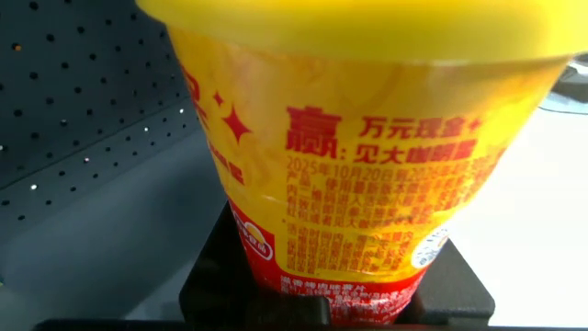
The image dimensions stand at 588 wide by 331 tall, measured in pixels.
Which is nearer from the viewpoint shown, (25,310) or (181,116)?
(25,310)

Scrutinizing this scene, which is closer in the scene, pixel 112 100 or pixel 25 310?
pixel 25 310

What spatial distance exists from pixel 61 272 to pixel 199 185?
0.492 feet

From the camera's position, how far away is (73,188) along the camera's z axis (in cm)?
31.1

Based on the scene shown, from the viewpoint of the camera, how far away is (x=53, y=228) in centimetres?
29.3

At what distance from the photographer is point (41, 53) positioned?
0.237 metres

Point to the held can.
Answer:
(368, 184)

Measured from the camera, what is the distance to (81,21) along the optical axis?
249 mm

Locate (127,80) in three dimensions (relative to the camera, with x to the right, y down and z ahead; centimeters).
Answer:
(-16.8, -8.9, 30.6)

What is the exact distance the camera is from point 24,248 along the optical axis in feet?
0.902

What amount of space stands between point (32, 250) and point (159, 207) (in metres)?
0.112

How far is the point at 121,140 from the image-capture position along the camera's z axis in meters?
0.331

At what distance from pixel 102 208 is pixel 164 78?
156 millimetres

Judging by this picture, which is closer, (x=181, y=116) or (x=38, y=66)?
(x=38, y=66)

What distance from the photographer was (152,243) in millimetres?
293

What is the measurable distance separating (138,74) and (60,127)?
0.088 meters

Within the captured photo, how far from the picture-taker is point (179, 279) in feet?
0.890

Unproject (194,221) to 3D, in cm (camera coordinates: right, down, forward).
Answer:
(-10.3, 5.6, 31.8)
